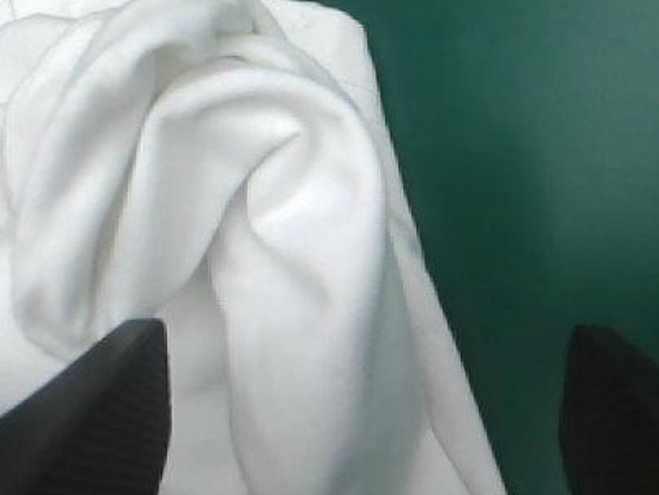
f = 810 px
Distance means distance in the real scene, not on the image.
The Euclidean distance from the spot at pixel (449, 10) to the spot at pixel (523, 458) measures 0.100 m.
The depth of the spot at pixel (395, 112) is 0.188 m.
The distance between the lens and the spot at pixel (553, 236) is 0.172 m.
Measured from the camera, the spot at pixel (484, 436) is 0.176 m away.
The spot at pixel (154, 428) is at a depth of 0.118 m.
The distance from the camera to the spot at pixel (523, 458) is 0.179 m.
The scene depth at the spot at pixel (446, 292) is 0.185 m.
